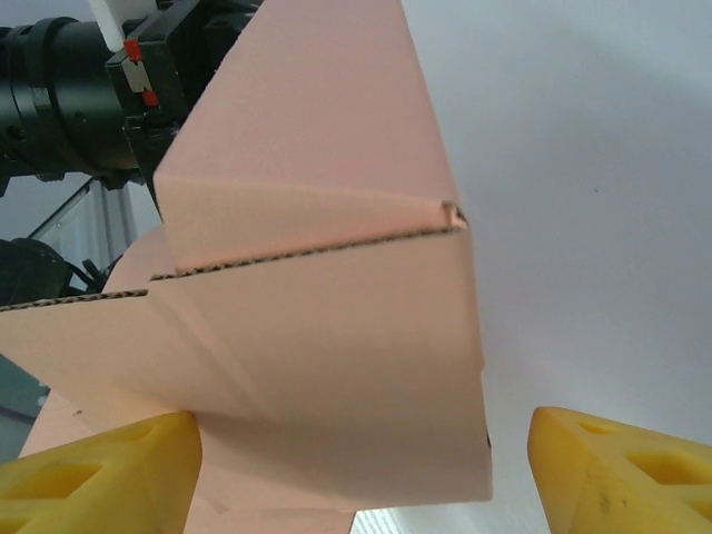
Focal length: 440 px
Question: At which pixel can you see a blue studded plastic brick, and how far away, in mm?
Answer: Not in view.

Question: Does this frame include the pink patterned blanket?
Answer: No.

